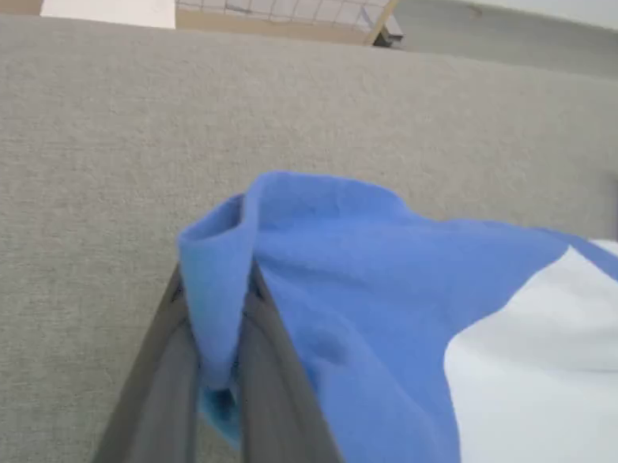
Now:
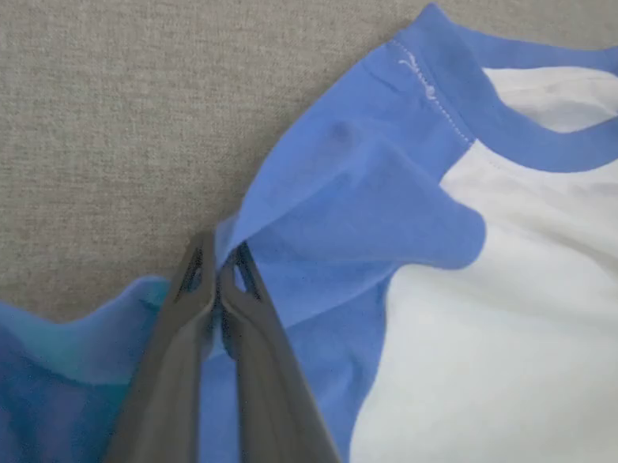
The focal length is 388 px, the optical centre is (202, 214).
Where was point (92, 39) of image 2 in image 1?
[129, 302]
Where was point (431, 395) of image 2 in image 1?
out of view
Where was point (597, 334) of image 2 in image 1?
out of view
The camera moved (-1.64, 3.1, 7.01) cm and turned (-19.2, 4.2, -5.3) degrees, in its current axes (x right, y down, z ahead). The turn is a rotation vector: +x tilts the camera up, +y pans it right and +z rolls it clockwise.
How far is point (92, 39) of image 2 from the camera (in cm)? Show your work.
In image 1: (129, 302)
Lens distortion: small
Corrected for the turn = (129, 302) rotated by (19.2, -4.2, 5.3) degrees = (98, 162)
Parallax in y = 162 − 39 = 123 px
Pixels from centre = 162 − 214 = -52 px
Depth = (focal length × move down − pixels from centre × move ahead) ÷ parallax = (388 × 3.1 − (-52) × 7.01) ÷ 123 = (1202.8 − (-364.52)) ÷ 123 = 1567.32 ÷ 123 = 12.7 cm
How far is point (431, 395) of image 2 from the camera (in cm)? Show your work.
In image 1: out of view, so can't triangulate
Depth by eye ≈ 13.1 cm
